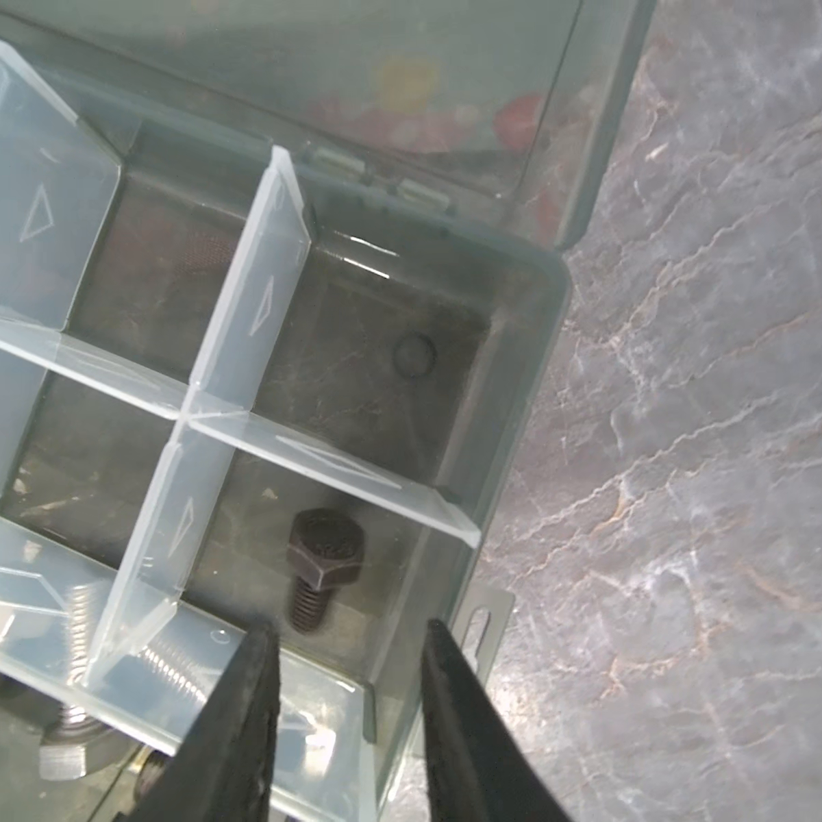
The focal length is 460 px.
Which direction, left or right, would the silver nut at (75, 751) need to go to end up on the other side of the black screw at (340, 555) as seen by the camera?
right

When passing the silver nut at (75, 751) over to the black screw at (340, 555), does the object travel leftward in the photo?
no

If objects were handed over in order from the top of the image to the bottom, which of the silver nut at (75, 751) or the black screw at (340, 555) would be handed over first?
the black screw

